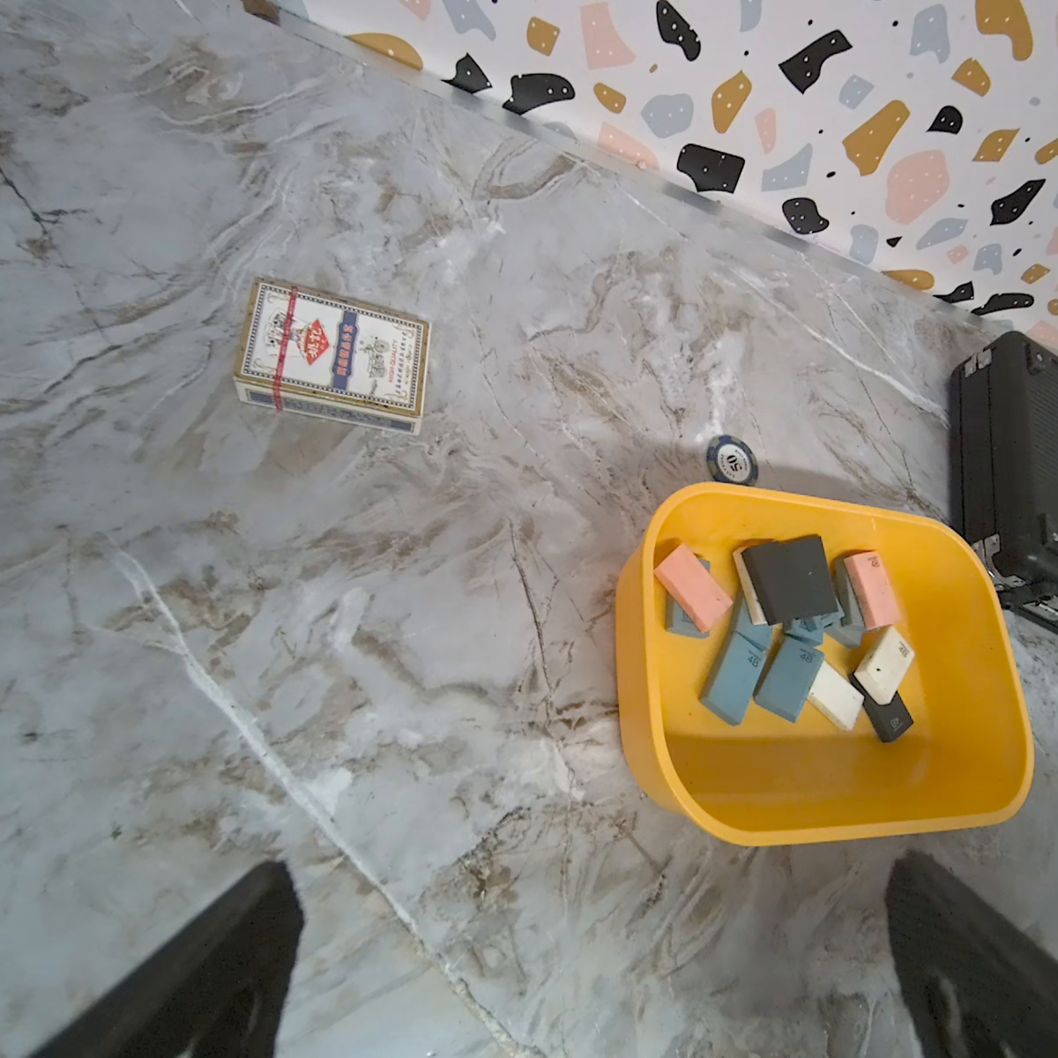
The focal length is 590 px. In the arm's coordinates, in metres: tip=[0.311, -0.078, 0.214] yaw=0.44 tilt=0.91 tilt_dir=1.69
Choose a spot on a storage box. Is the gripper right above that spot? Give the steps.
Storage box: pixel (810, 779)
Where the gripper would land: (423, 834)
Gap right in the image ≈ 0.218 m
Gap up in the image ≈ 0.023 m
Image right, in the arm's axes = (cos(yaw), sin(yaw)) = (cos(0.44), sin(0.44)) = (0.905, 0.426)
Image up, in the arm's axes = (-sin(yaw), cos(yaw)) = (-0.426, 0.905)
Move = gap right · image right + gap up · image up = 0.218 · (0.905, 0.426) + 0.023 · (-0.426, 0.905) = (0.187, 0.114) m
Goal = tip + move = (0.311, -0.078) + (0.187, 0.114) = (0.498, 0.036) m
Distance to move = √(0.187² + 0.114²) = 0.219 m
Lined up (within 0.02 m)? 0.219 ≥ 0.02, so no
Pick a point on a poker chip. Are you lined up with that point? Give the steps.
Poker chip: pixel (732, 458)
Where the gripper would land: (423, 834)
Gap right in the image ≈ 0.181 m
Gap up in the image ≈ 0.215 m
Image right, in the arm's axes = (cos(yaw), sin(yaw)) = (cos(0.44), sin(0.44)) = (0.905, 0.426)
Image up, in the arm's axes = (-sin(yaw), cos(yaw)) = (-0.426, 0.905)
Move = gap right · image right + gap up · image up = 0.181 · (0.905, 0.426) + 0.215 · (-0.426, 0.905) = (0.072, 0.272) m
Goal = tip + move = (0.311, -0.078) + (0.072, 0.272) = (0.383, 0.194) m
Distance to move = √(0.072² + 0.272²) = 0.281 m
Lined up (within 0.02 m)? 0.281 ≥ 0.02, so no
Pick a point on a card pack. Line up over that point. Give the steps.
Card pack: pixel (335, 356)
Where the gripper would land: (423, 834)
Gap right in the image ≈ -0.069 m
Gap up in the image ≈ 0.211 m
Image right, in the arm's axes = (cos(yaw), sin(yaw)) = (cos(0.44), sin(0.44)) = (0.905, 0.426)
Image up, in the arm's axes = (-sin(yaw), cos(yaw)) = (-0.426, 0.905)
Move = gap right · image right + gap up · image up = -0.069 · (0.905, 0.426) + 0.211 · (-0.426, 0.905) = (-0.152, 0.162) m
Goal = tip + move = (0.311, -0.078) + (-0.152, 0.162) = (0.159, 0.084) m
Distance to move = √((-0.152)² + 0.162²) = 0.222 m
Lined up before the move (within 0.02 m)? 0.222 ≥ 0.02, so no
